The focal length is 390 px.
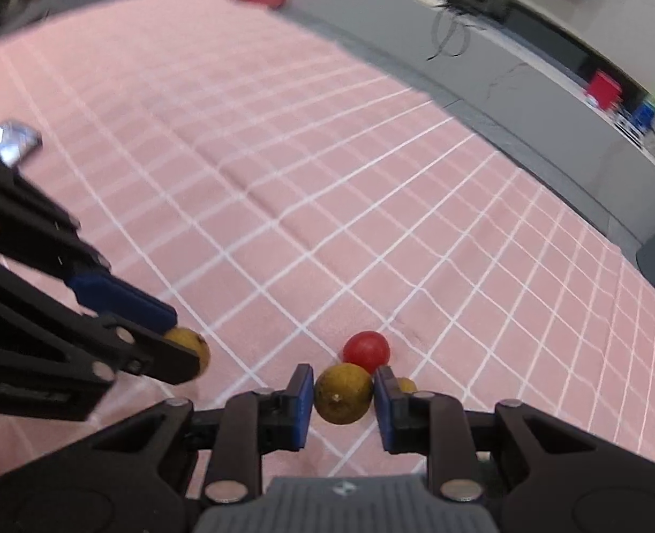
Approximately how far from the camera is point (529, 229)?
1.269ft

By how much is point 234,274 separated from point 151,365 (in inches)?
5.37

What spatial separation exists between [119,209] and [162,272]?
0.07 metres

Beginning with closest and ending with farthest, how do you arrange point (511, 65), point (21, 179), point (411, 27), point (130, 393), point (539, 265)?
point (21, 179) → point (130, 393) → point (539, 265) → point (511, 65) → point (411, 27)

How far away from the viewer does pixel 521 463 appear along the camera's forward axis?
61 millimetres

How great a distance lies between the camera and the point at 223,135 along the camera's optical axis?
353mm

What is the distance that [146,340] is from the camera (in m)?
0.13

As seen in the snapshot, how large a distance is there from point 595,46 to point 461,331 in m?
1.64

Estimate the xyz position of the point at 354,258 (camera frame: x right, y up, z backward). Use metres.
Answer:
(0.020, 0.006, -0.300)

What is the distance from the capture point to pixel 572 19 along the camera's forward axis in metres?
1.18

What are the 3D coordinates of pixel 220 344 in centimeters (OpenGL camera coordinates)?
(-6.5, -4.7, -23.5)

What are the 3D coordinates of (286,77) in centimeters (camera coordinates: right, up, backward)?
(-5.1, 23.1, -45.0)

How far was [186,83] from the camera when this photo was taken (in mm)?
398

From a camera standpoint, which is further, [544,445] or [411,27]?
[411,27]

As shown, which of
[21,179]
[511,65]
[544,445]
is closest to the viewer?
[544,445]

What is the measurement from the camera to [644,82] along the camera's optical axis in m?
1.11

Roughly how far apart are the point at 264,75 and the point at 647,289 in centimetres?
55.2

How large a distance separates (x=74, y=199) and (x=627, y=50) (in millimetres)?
1811

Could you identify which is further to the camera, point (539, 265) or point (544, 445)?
point (539, 265)

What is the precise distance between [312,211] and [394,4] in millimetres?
1543

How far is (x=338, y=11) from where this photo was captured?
5.169ft

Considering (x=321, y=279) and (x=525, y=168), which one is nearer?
(x=321, y=279)

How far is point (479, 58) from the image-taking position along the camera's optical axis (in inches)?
52.67
